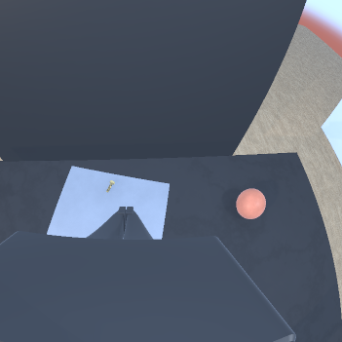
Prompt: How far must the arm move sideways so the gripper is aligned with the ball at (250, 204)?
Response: Right 232 millimetres.

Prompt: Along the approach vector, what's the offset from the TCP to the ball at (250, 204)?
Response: 220 millimetres.

